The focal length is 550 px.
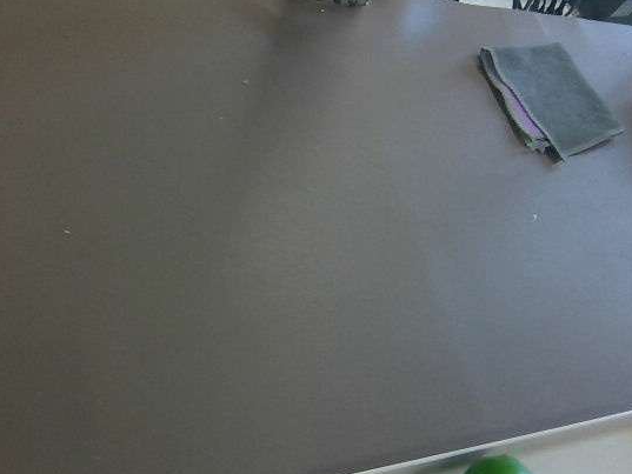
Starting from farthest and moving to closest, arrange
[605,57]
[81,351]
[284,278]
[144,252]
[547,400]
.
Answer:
[605,57]
[547,400]
[284,278]
[144,252]
[81,351]

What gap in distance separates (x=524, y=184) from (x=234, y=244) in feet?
0.91

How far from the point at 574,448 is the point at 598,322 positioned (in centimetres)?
11.1

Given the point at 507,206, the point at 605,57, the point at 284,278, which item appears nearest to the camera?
the point at 284,278

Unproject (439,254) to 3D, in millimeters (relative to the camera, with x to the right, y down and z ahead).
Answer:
(94, 13, 420)

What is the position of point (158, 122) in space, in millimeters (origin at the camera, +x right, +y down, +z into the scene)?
(-112, -81, 386)

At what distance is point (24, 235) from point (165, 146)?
11.1cm

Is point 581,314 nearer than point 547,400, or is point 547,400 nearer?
point 547,400

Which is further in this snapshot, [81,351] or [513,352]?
[513,352]

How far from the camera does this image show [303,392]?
0.33 metres

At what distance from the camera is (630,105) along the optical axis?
615 mm

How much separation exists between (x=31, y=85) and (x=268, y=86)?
173 millimetres

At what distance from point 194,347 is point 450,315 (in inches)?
7.28

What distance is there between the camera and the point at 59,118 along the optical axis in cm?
36.0

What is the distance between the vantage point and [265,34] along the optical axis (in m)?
0.47

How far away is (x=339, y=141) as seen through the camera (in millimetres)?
439

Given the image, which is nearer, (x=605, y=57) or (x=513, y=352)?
(x=513, y=352)

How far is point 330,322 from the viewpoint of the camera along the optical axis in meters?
0.36

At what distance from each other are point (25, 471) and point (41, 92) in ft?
0.79

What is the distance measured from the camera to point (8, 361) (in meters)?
0.28

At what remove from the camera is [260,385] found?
0.33 meters

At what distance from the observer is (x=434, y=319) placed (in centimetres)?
39.1

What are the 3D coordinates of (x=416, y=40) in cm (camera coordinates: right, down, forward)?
(9.6, -19.0, 53.5)
